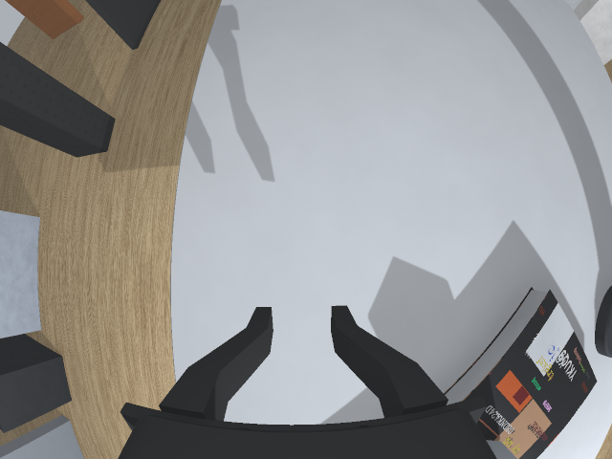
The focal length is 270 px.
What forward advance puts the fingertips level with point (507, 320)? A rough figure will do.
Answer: Still 0.02 meters.
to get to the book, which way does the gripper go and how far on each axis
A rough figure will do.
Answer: 0.19 meters right, 0.07 meters down and 0.02 meters back, relative to the hand.
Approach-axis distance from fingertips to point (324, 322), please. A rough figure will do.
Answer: Something like 0.04 meters.
